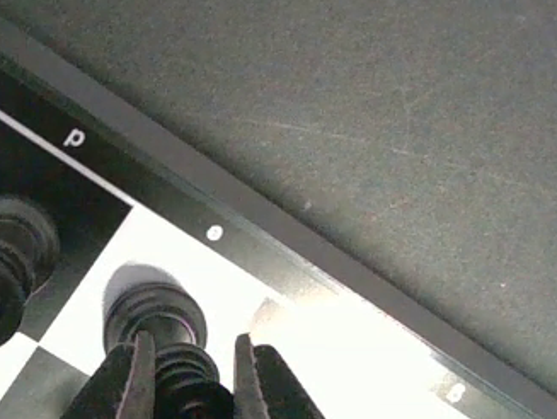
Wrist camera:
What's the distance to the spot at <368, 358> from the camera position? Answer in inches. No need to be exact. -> 6 in.
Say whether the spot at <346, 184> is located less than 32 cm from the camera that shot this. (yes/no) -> Yes.
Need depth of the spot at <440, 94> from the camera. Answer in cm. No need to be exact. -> 15 cm.
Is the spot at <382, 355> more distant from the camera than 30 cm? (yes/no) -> No.
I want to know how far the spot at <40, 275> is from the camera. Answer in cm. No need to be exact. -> 11 cm.
